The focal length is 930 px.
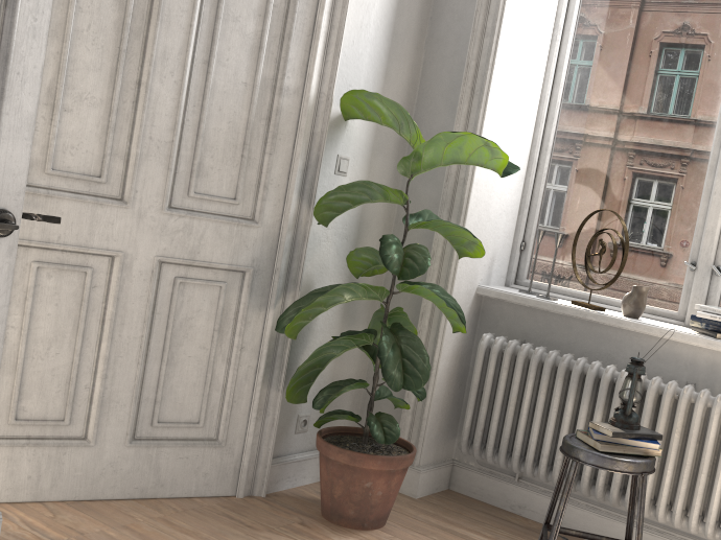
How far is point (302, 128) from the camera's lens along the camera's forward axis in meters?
3.52

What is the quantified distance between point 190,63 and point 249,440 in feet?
4.69

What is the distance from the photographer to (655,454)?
10.4ft

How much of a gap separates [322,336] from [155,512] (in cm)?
97

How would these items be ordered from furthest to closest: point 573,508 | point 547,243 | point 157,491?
1. point 547,243
2. point 573,508
3. point 157,491

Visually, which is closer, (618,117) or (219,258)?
(219,258)

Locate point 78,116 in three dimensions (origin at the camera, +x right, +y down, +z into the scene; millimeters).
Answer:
(-934, -510, 3160)

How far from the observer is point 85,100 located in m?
3.16

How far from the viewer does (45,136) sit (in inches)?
123

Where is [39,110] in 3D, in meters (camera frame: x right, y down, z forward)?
(-1.04, -0.52, 3.10)

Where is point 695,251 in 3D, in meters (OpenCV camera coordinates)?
(1.40, -0.08, 3.80)

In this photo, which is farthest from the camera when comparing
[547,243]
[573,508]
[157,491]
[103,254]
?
[547,243]

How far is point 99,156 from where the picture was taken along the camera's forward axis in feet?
10.5

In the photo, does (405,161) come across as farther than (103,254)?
Yes

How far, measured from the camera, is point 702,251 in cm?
375

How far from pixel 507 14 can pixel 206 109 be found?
1356mm

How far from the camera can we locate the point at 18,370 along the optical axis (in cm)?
318

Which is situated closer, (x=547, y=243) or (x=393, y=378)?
(x=393, y=378)

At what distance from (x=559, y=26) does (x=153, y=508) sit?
2.69m

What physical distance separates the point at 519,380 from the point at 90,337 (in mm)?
1707

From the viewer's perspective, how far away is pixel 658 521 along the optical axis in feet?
11.4

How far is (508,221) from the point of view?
4.20 metres

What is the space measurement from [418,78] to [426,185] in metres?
0.47
